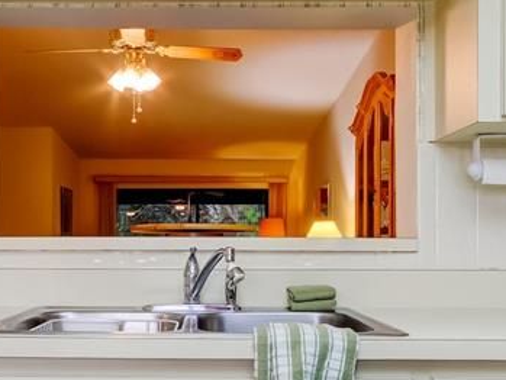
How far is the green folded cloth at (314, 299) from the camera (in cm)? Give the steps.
Edge pixels: (285, 298), (336, 298)
Actual size ≈ 12.9 cm
Apparent size = 336 - 285 = 51 px
Focal length ≈ 720 px
Distance from the camera = focal length * actual size / apparent size = 720 * 12.9 / 51 = 182.1 cm
